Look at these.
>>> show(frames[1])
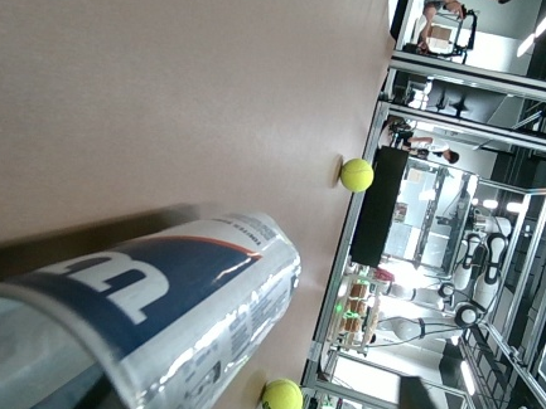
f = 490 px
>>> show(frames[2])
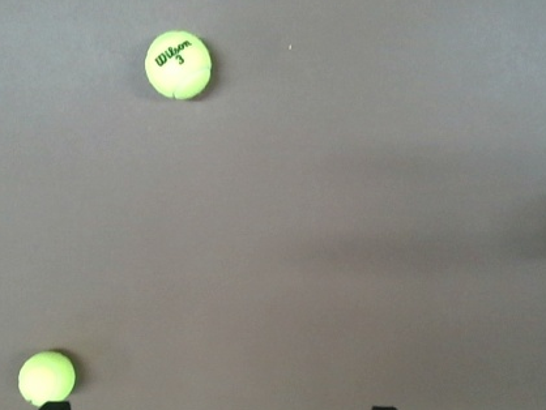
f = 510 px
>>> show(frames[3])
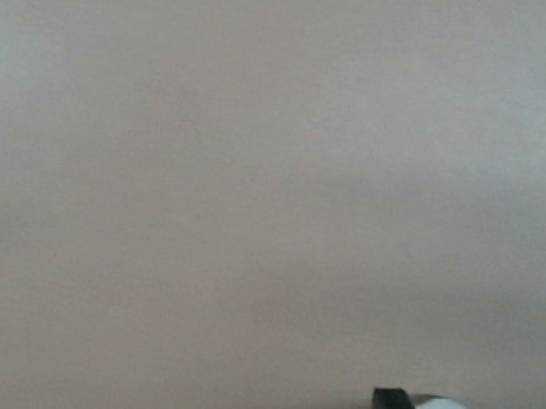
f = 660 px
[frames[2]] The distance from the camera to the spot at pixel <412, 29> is 58.0 cm.
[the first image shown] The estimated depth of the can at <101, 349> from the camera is 12.2 cm.
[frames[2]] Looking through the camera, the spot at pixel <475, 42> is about 58.5 cm away.
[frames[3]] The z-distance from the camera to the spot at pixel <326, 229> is 51.3 cm.
